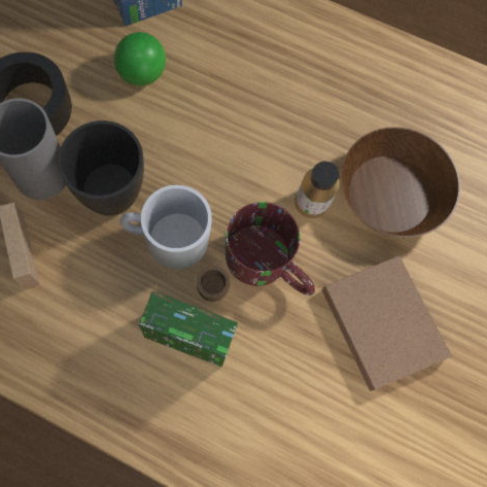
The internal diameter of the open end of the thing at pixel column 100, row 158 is 3.4 inches.
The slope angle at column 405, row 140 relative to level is 66 degrees.
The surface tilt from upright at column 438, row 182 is 25 degrees.
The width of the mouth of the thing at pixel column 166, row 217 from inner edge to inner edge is 2.8 inches.
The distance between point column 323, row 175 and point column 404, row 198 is 5.8 inches.
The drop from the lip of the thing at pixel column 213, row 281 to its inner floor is 0.9 inches.
